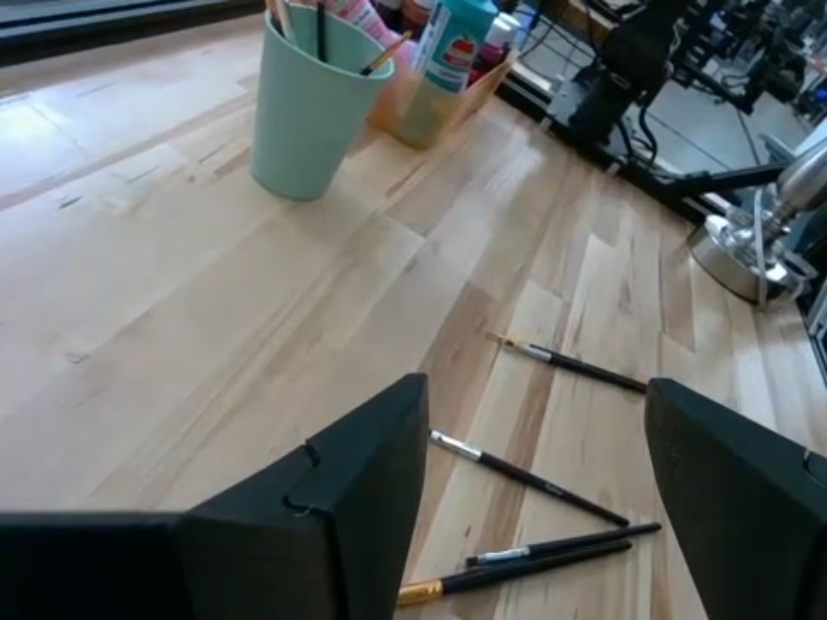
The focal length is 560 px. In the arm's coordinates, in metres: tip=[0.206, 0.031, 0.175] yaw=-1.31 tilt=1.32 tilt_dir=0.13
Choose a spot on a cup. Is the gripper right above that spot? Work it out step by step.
Cup: at (310, 100)
Spot straight below the gripper: below the picture
Error right in the picture ~ -0.100 m
Error up in the picture ~ 0.270 m
Picture right, in the arm's axes = (cos(yaw), sin(yaw)) = (cos(-1.31), sin(-1.31)) = (0.258, -0.966)
Picture up, in the arm's axes = (-sin(yaw), cos(yaw)) = (0.966, 0.258)
Move = error right * picture right + error up * picture up = -0.100 * (0.258, -0.966) + 0.270 * (0.966, 0.258) = (0.235, 0.166) m
Target = tip + move = (0.206, 0.031) + (0.235, 0.166) = (0.441, 0.197) m
Length of the move = sqrt(0.235**2 + 0.166**2) = 0.288 m
Lined up (within 0.02 m)? 0.288 >= 0.02, so no
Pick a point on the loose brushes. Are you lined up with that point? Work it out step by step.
Loose brushes: at (533, 481)
Spot straight below the gripper: below the picture
Error right in the picture ~ 0.101 m
Error up in the picture ~ 0.128 m
Picture right, in the arm's axes = (cos(yaw), sin(yaw)) = (cos(-1.31), sin(-1.31)) = (0.258, -0.966)
Picture up, in the arm's axes = (-sin(yaw), cos(yaw)) = (0.966, 0.258)
Move = error right * picture right + error up * picture up = 0.101 * (0.258, -0.966) + 0.128 * (0.966, 0.258) = (0.150, -0.065) m
Target = tip + move = (0.206, 0.031) + (0.150, -0.065) = (0.356, -0.034) m
Length of the move = sqrt(0.150**2 + (-0.065)**2) = 0.163 m
Lined up (within 0.02 m)? 0.163 >= 0.02, so no
